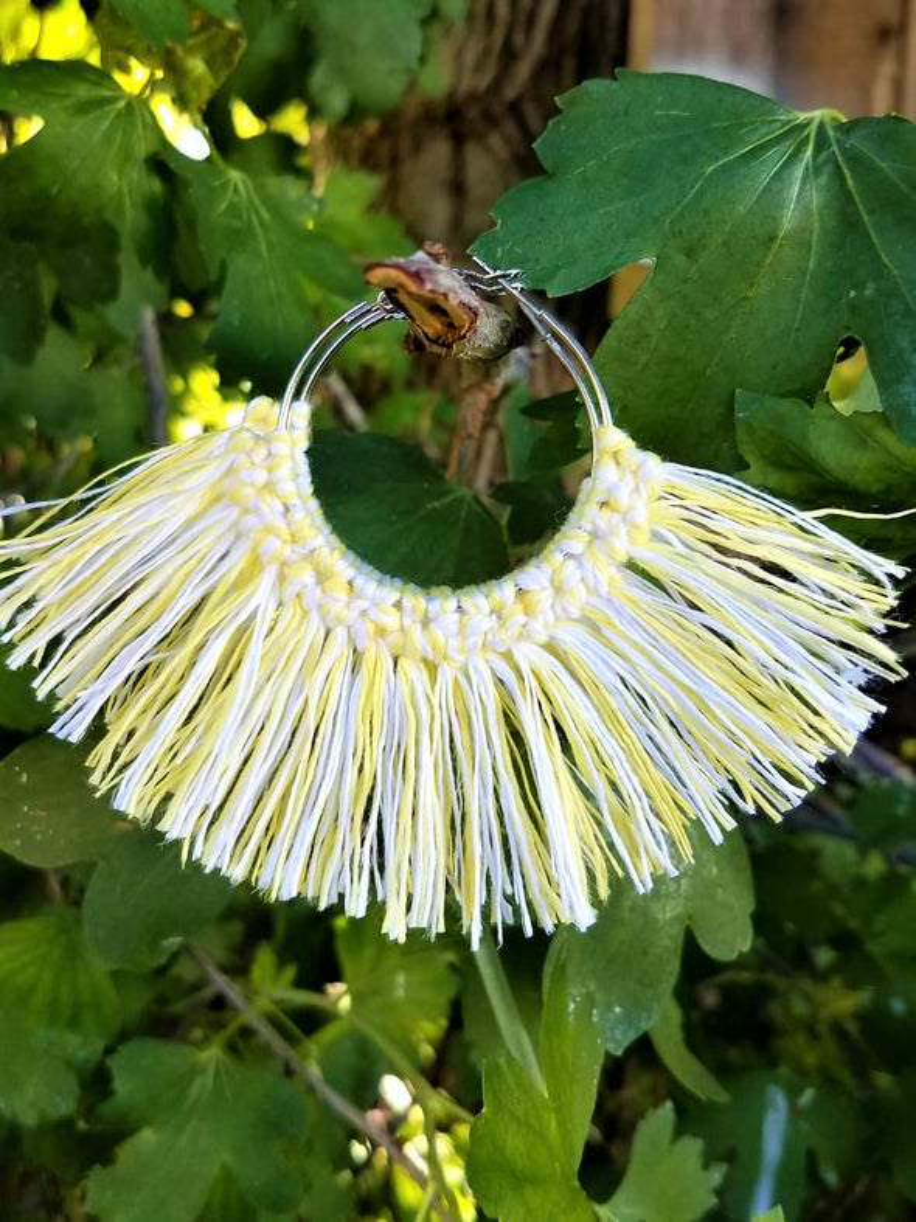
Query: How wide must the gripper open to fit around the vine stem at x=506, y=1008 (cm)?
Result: 0.3 cm
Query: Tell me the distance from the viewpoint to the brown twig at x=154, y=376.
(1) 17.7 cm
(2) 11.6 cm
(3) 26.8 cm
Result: 3
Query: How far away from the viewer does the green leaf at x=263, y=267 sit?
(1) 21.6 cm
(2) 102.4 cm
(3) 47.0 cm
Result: 1
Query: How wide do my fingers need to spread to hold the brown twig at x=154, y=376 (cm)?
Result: 0.4 cm
